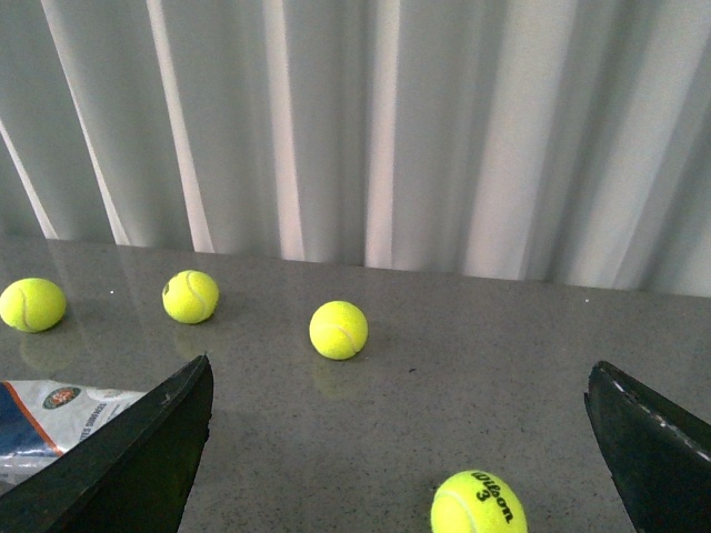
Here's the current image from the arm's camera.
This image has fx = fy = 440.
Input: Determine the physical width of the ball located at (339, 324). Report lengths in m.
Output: 0.066 m wide.
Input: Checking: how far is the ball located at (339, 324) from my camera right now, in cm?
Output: Roughly 49.4 cm.
